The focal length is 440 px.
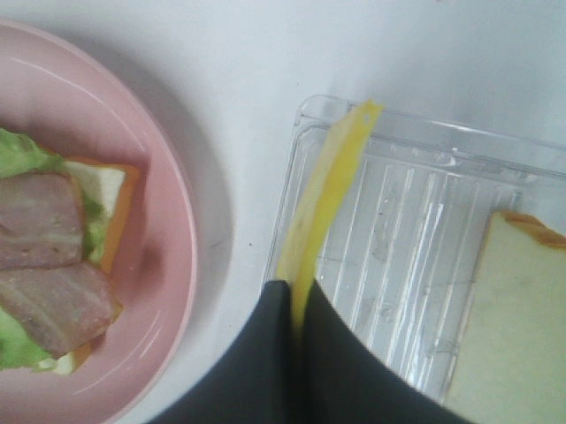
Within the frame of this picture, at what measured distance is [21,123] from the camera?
0.225 metres

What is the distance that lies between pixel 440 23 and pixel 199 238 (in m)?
0.163

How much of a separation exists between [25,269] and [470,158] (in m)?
0.218

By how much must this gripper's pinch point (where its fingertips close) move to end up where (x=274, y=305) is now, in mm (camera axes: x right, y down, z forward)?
(-2, -7, -20)

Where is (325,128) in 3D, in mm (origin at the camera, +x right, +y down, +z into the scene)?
(21, -35, 225)

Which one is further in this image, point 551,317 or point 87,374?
point 87,374

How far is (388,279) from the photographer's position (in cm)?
23.2

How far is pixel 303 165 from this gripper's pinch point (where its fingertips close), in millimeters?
118

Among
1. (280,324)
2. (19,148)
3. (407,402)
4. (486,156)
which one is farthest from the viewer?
(486,156)

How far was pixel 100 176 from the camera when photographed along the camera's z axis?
206mm

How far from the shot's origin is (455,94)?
221 millimetres

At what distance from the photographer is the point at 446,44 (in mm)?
219

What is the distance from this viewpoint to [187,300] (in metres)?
0.207

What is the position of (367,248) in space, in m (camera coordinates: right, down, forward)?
(0.044, 0.027, 0.231)

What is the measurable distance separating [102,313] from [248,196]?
0.088 metres

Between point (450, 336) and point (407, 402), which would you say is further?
point (450, 336)

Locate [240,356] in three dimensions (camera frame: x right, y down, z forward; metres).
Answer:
(-0.008, 0.029, 0.081)

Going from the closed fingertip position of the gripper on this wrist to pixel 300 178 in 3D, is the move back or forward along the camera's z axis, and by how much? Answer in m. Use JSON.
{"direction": "forward", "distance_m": 0.109}

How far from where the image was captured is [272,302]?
101mm

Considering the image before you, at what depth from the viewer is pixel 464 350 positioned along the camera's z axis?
0.226 metres

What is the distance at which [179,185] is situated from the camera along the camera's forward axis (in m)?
0.206

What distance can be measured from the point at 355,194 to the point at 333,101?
4.9 cm

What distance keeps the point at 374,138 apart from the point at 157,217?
11.7cm

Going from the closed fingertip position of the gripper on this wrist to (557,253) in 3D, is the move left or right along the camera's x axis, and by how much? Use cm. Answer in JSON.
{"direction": "right", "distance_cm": 10.7}

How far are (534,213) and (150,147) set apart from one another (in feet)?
0.637

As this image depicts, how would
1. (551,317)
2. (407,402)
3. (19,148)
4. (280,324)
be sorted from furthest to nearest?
(19,148) > (551,317) > (280,324) > (407,402)
